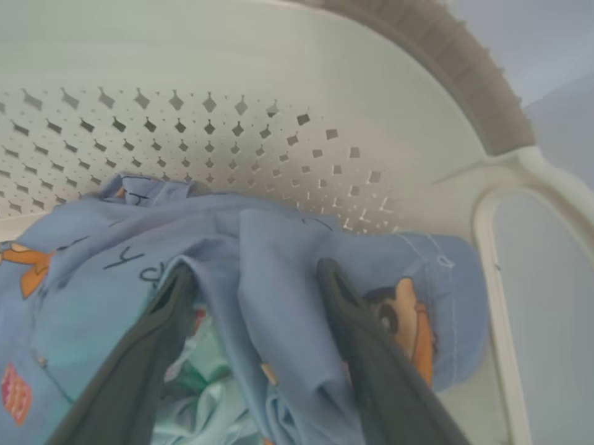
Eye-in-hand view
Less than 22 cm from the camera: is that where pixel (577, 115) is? no
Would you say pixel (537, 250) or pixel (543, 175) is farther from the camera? Looks like pixel (537, 250).
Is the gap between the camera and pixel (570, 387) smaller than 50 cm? yes
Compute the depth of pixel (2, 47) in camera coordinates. Around 7.8 cm.
